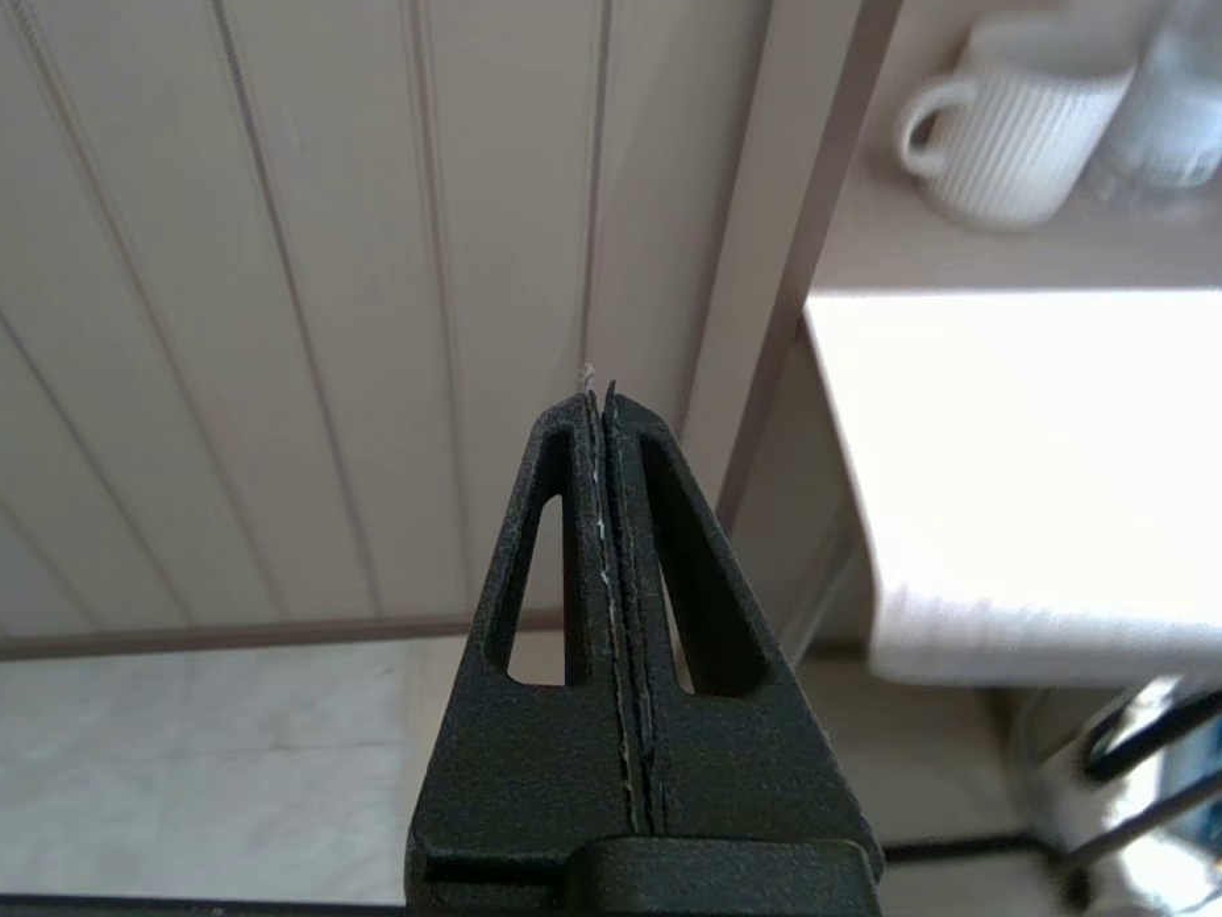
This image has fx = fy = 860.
Could you tell me the width of the ribbed white mug? Reply in plain English.

Maybe 10.3 centimeters.

